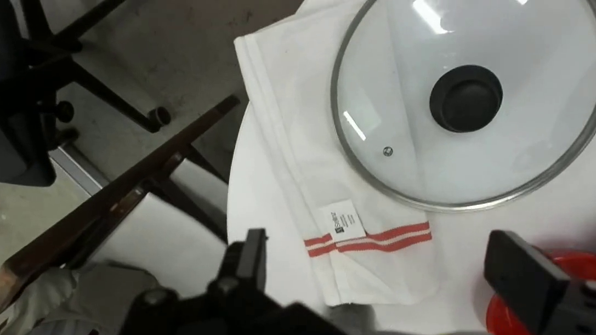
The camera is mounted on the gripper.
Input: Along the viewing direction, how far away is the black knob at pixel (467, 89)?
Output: Its depth is about 13.0 in.
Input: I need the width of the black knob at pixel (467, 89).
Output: 2.3 in wide.
